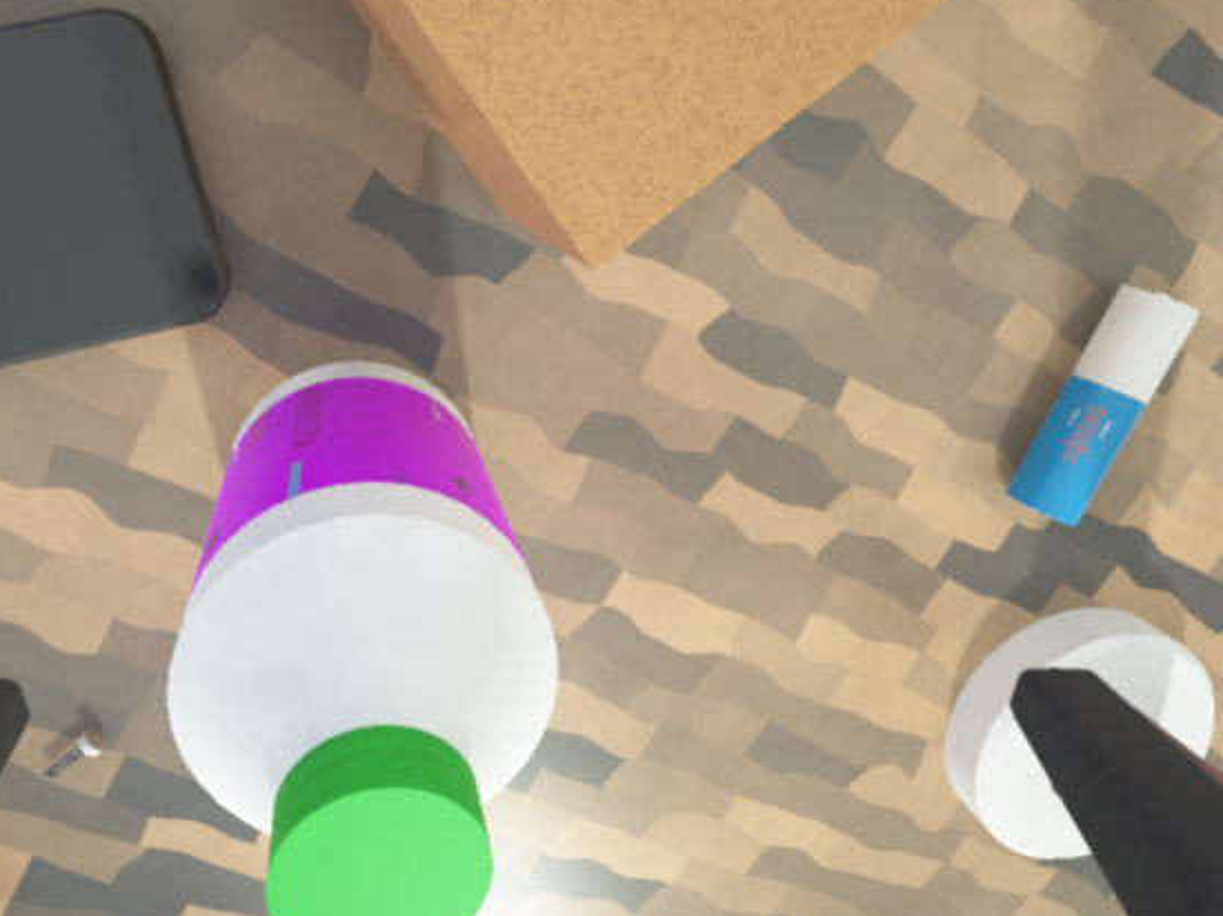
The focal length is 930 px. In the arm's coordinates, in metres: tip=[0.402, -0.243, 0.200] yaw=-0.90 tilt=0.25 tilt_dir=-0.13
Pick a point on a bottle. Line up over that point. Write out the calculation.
Bottle: at (363, 656)
Spot straight below the gripper: (410, 349)
Error right in the image ≈ -0.016 m
Error up in the image ≈ -0.018 m
Image right, in the arm's axes = (cos(yaw), sin(yaw)) = (cos(-0.90), sin(-0.90)) = (0.622, -0.783)
Image up, in the arm's axes = (-sin(yaw), cos(yaw)) = (0.783, 0.622)
Move = error right × image right + error up × image up = -0.016 × (0.622, -0.783) + (-0.018) × (0.783, 0.622) = (-0.024, 0.001) m
Target = tip + move = (0.402, -0.243) + (-0.024, 0.001) = (0.378, -0.242) m
Length of the move = √((-0.024)² + 0.001²) = 0.024 m
Lined up before the move (within 0.02 m)? 0.024 ≥ 0.02, so no
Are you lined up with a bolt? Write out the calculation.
Bolt: at (85, 745)
Spot straight below the gripper: (410, 349)
Error right in the image ≈ -0.095 m
Error up in the image ≈ -0.106 m
Image right, in the arm's axes = (cos(yaw), sin(yaw)) = (cos(-0.90), sin(-0.90)) = (0.622, -0.783)
Image up, in the arm's axes = (-sin(yaw), cos(yaw)) = (0.783, 0.622)
Move = error right × image right + error up × image up = -0.095 × (0.622, -0.783) + (-0.106) × (0.783, 0.622) = (-0.142, 0.008) m
Target = tip + move = (0.402, -0.243) + (-0.142, 0.008) = (0.260, -0.235) m
Length of the move = √((-0.142)² + 0.008²) = 0.142 m
Lined up (within 0.02 m)? 0.142 ≥ 0.02, so no
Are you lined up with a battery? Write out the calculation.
Battery: at (1101, 403)
Spot straight below the gripper: (410, 349)
Error right in the image ≈ 0.198 m
Error up in the image ≈ -0.023 m
Image right, in the arm's axes = (cos(yaw), sin(yaw)) = (cos(-0.90), sin(-0.90)) = (0.622, -0.783)
Image up, in the arm's axes = (-sin(yaw), cos(yaw)) = (0.783, 0.622)
Move = error right × image right + error up × image up = 0.198 × (0.622, -0.783) + (-0.023) × (0.783, 0.622) = (0.105, -0.169) m
Target = tip + move = (0.402, -0.243) + (0.105, -0.169) = (0.507, -0.412) m
Length of the move = √(0.105² + (-0.169)²) = 0.199 m
Lined up (within 0.02 m)? 0.199 ≥ 0.02, so no
